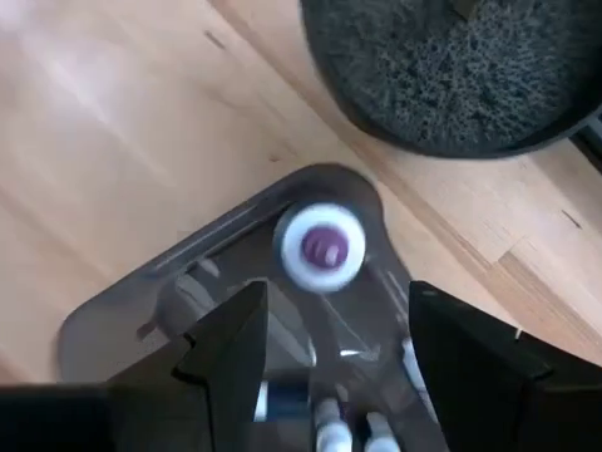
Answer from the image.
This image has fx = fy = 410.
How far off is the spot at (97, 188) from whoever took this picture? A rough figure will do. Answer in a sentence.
The depth of the spot at (97, 188) is 23 cm.

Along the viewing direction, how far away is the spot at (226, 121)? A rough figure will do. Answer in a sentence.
Along the camera's viewing axis, the spot at (226, 121) is 23 cm out.

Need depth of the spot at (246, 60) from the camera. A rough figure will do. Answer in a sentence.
The z-distance from the camera to the spot at (246, 60) is 23 cm.

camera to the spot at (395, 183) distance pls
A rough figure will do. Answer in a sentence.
From where the picture was taken, the spot at (395, 183) is about 23 cm away.

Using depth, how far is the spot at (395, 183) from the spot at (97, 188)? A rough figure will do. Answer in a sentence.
The spot at (395, 183) and the spot at (97, 188) are 17 cm apart.

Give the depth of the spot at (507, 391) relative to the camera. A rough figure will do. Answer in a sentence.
The depth at the spot at (507, 391) is 6 cm.

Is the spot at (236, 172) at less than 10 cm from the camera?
no

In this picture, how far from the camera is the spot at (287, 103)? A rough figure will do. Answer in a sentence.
The z-distance from the camera to the spot at (287, 103) is 23 cm.

